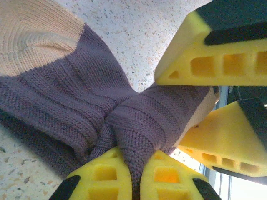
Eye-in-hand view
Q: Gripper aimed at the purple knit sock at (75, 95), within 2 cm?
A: no
